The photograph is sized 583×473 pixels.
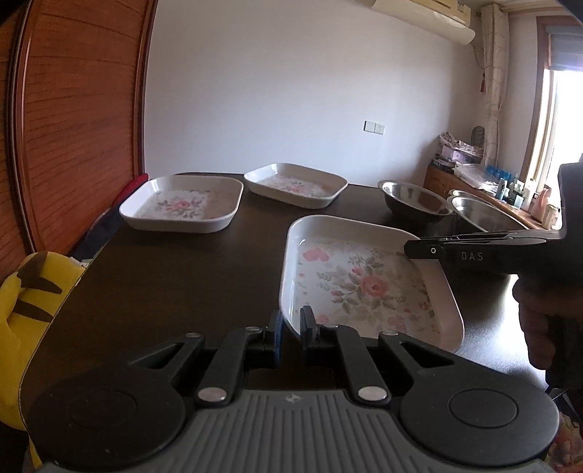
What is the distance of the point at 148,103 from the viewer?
164.6 cm

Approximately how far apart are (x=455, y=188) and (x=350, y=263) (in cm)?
189.3

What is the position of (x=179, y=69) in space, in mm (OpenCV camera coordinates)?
(-851, -1352, 1547)

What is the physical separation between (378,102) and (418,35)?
738 millimetres

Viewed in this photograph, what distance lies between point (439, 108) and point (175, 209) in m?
2.28

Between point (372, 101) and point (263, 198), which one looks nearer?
point (263, 198)

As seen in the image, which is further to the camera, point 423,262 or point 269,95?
point 269,95

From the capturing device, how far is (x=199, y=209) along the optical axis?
0.31 m

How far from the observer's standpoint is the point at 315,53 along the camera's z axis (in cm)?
157.4

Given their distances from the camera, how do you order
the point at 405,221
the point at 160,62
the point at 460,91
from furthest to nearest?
the point at 460,91, the point at 160,62, the point at 405,221

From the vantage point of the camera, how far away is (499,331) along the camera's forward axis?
0.19m

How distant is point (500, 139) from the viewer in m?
1.51

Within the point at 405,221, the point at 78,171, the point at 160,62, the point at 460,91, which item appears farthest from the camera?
the point at 460,91

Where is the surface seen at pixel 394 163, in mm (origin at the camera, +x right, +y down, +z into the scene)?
(807, -708, 2015)

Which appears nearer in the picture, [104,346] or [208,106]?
[104,346]

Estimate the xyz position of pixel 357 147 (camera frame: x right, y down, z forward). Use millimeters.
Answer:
(488, -803, 1946)

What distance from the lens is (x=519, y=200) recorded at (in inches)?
50.41

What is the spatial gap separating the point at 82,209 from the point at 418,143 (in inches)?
88.21

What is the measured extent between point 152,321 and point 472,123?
2.61 metres

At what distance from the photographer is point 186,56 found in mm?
1503

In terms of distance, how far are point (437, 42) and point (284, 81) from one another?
1339mm

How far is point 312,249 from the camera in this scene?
23.7 cm

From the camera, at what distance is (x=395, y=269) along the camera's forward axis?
231 millimetres
